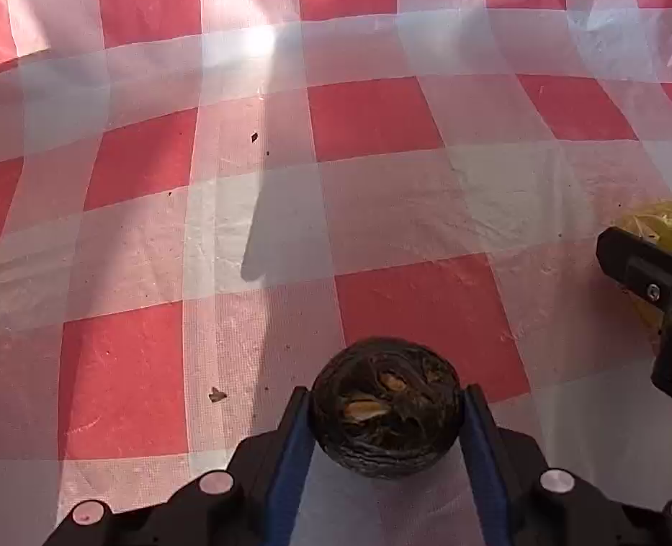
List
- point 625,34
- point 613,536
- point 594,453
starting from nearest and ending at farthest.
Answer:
point 613,536, point 594,453, point 625,34

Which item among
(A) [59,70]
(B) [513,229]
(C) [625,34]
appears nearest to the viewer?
(B) [513,229]

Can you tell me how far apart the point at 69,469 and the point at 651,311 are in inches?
8.50

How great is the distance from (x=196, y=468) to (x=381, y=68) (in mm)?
201

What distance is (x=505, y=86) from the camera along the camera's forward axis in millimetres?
207

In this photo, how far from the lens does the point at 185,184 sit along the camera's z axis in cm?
18.2

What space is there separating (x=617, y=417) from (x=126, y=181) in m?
0.22

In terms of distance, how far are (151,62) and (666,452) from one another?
0.30m

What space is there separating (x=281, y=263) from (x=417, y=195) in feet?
0.19

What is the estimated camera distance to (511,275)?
15.2 centimetres

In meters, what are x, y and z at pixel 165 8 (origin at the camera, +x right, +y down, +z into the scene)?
(-0.092, -0.137, 0.189)

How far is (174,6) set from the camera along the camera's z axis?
191mm

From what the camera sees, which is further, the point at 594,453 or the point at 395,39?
the point at 395,39

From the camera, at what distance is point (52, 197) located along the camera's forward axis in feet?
0.61

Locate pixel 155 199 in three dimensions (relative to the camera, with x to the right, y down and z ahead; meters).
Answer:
(-0.079, -0.032, 0.180)

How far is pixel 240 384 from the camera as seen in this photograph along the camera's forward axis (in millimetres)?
138

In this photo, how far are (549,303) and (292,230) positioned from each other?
9.9 centimetres

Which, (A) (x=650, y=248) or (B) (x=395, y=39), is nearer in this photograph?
(A) (x=650, y=248)

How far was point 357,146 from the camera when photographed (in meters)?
0.19

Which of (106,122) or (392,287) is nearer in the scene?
(392,287)

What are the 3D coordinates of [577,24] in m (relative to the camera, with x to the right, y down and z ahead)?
(0.149, -0.163, 0.222)

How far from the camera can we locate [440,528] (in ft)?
0.37

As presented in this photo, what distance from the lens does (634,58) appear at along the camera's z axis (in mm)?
217
